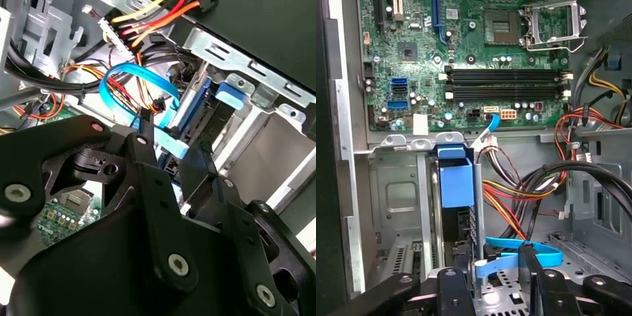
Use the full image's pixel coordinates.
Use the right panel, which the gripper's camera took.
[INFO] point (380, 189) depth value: 30.8cm
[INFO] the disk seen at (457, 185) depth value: 16.8cm
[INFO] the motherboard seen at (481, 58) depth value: 31.0cm
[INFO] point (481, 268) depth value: 14.9cm
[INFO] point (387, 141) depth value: 15.9cm
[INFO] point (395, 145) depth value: 15.9cm
